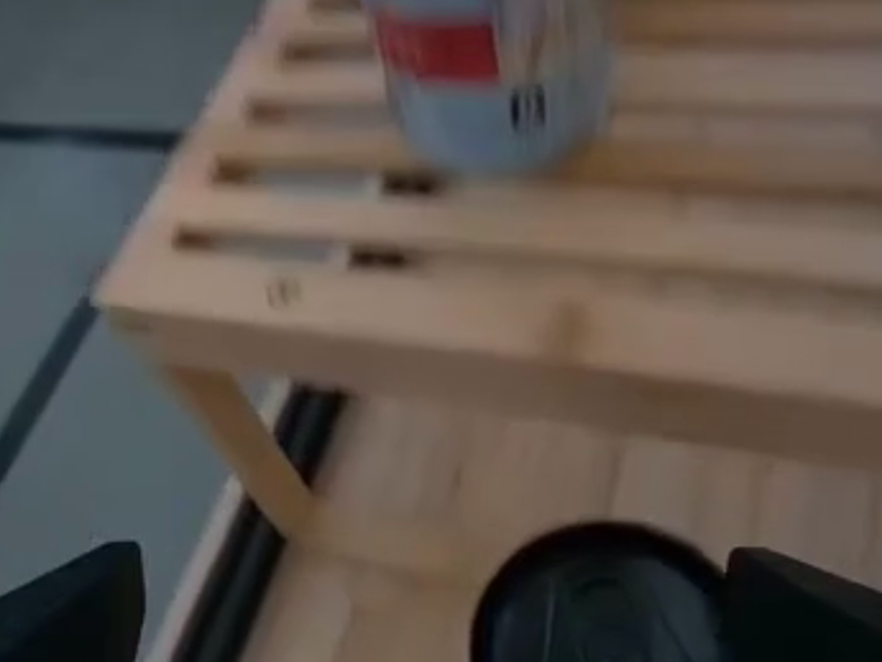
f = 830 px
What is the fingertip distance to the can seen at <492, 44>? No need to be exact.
approximately 123mm
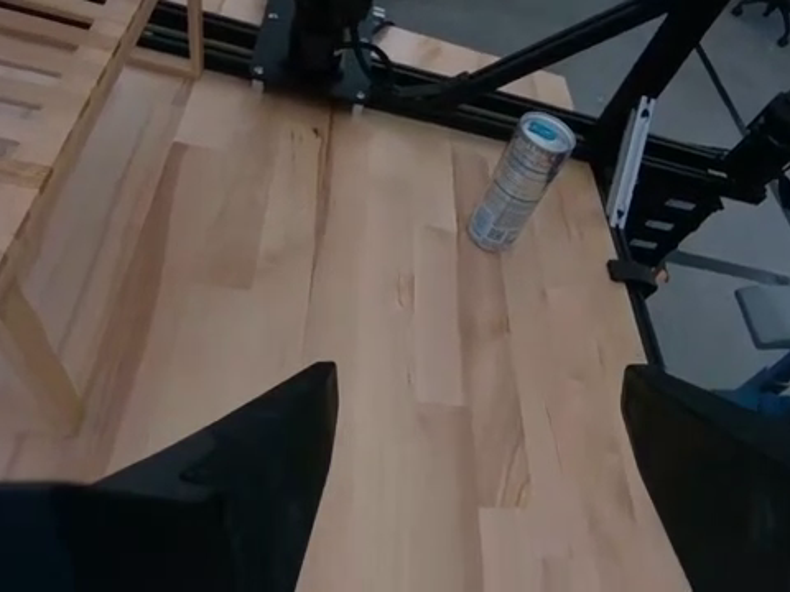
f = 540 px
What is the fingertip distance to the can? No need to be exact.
approximately 376mm
